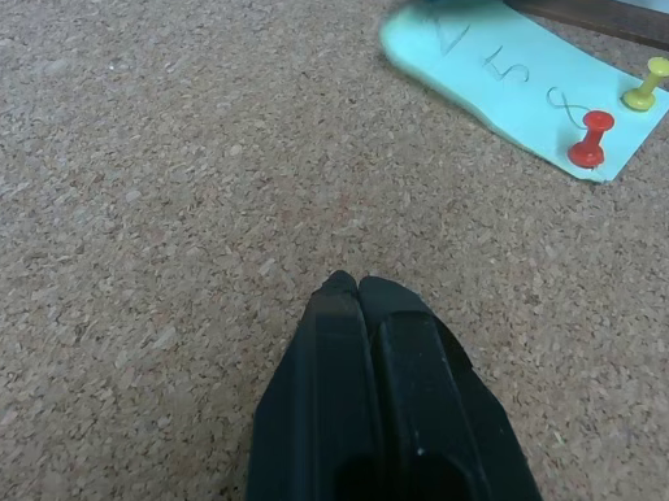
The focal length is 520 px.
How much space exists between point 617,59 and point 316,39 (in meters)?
0.094

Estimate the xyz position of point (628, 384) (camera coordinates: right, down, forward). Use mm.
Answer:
(56, 26, 100)

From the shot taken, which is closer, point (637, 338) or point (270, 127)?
point (637, 338)

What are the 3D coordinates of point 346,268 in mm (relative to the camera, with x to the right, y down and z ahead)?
(2, 4, 110)

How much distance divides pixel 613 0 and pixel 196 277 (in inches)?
6.66

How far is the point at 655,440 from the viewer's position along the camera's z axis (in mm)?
94

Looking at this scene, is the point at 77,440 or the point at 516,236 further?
the point at 516,236

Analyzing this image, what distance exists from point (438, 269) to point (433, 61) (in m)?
0.073

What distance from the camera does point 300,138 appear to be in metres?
0.132

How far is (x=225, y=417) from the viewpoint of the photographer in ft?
0.297

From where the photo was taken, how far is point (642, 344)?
105 mm

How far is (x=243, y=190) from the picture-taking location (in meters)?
0.121

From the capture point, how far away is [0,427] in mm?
87

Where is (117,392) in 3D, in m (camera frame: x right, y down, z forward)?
(-0.040, 0.026, 0.092)

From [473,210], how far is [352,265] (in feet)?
0.110

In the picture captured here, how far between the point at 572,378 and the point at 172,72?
0.128 metres

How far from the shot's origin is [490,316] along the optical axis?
4.18 inches

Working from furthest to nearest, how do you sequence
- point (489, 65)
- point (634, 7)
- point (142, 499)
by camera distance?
1. point (634, 7)
2. point (489, 65)
3. point (142, 499)

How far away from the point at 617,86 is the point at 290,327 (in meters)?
0.122

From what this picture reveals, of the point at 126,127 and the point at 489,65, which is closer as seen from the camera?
the point at 126,127

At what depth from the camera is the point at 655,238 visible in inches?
4.77

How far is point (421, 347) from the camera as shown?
2.83 inches

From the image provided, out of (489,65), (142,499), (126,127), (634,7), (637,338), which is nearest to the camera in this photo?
(142,499)
